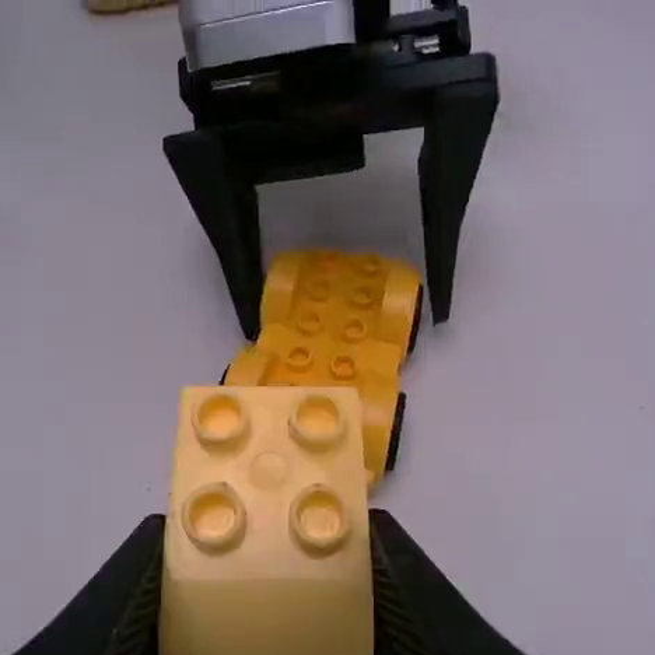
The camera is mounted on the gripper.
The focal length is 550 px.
Which way is the four-studded brick at pixel column 270, row 477 from the hand, and how far along each of the hand's axes (cm)?
Answer:
left: 0.0 cm / up: 1.1 cm / forward: 0.4 cm
